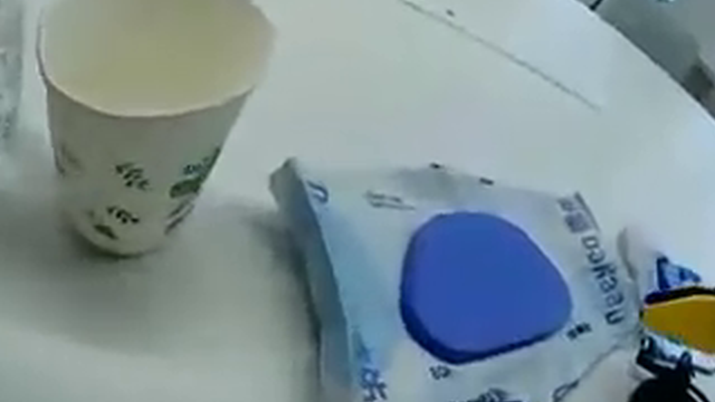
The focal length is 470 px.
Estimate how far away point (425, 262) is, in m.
0.201
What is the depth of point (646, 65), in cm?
101.8
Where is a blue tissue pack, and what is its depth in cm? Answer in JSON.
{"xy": [432, 351], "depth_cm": 18.2}
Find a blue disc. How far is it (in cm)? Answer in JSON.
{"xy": [483, 295], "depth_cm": 20.8}
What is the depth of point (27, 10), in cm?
18.0
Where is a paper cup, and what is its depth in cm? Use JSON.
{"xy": [155, 52], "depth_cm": 10.6}
